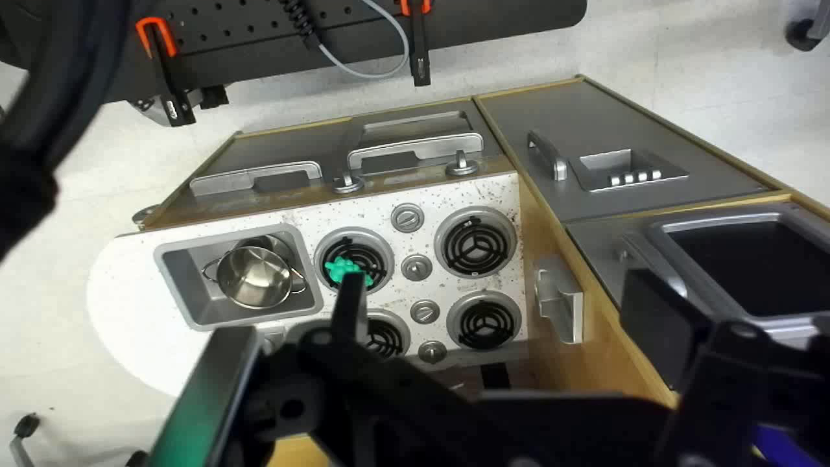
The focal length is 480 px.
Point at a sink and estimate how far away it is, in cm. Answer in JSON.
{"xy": [178, 275], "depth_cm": 81.7}
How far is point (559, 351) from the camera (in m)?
0.663
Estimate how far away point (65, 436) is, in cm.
173.7
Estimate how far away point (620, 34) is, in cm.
115.9
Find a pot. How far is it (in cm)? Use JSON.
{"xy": [255, 277], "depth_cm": 83.1}
